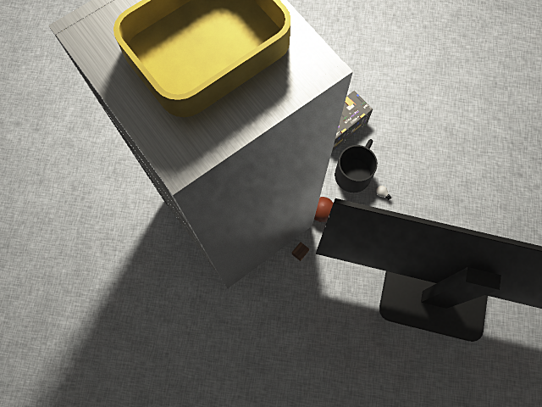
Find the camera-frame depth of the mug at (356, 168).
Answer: 119.5cm
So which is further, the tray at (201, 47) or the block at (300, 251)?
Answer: the block
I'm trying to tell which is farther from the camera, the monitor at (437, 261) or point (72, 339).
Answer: point (72, 339)
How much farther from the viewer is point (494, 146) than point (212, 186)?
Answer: 65.2cm
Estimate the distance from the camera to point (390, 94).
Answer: 125.8cm
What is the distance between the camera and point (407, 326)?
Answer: 108.6cm
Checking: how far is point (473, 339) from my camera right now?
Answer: 107.0cm
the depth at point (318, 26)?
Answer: 131.9cm
